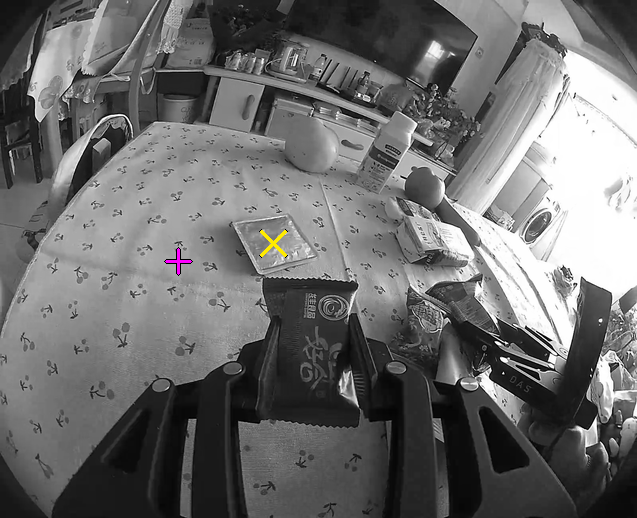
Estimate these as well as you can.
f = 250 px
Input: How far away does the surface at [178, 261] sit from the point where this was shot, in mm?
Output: It's about 168mm away.
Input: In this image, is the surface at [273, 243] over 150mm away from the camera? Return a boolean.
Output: true
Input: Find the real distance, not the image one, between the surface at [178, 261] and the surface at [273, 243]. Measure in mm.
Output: That's roughly 81mm.
